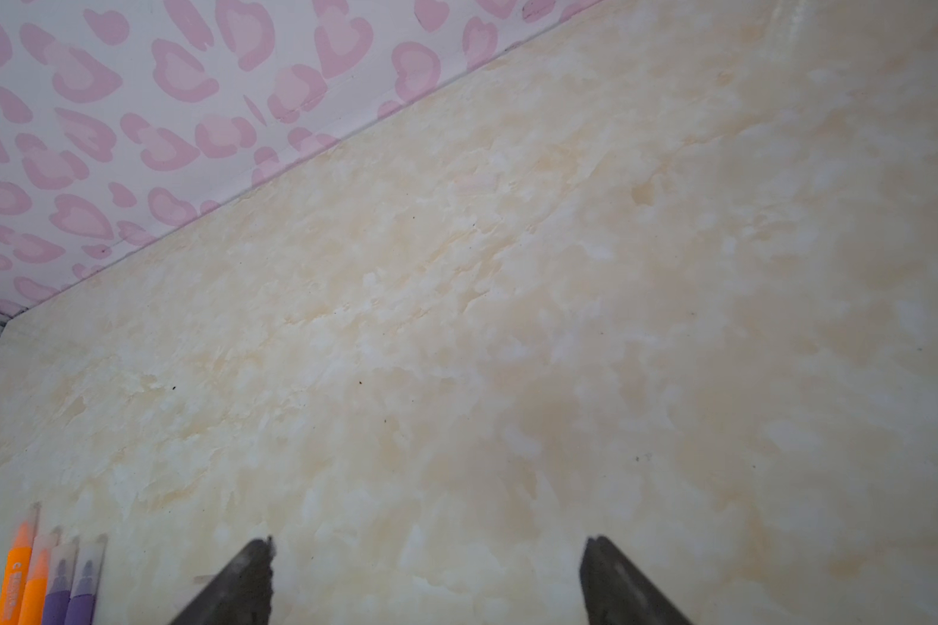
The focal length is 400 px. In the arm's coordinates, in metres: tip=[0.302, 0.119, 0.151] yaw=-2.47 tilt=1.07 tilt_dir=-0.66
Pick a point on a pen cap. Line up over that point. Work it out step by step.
Pen cap: pixel (88, 565)
Spot straight below the gripper: (537, 582)
Error right in the image ≈ -0.358 m
Error up in the image ≈ 0.012 m
Image right, in the arm's axes = (cos(yaw), sin(yaw)) = (cos(-2.47), sin(-2.47)) = (-0.783, -0.622)
Image up, in the arm's axes = (-sin(yaw), cos(yaw)) = (0.622, -0.783)
Move = error right × image right + error up × image up = -0.358 × (-0.783, -0.622) + 0.012 × (0.622, -0.783) = (0.288, 0.213) m
Target = tip + move = (0.302, 0.119) + (0.288, 0.213) = (0.590, 0.332) m
Length of the move = √(0.288² + 0.213²) = 0.358 m
Lined up already (within 0.02 m)? 0.358 ≥ 0.02, so no
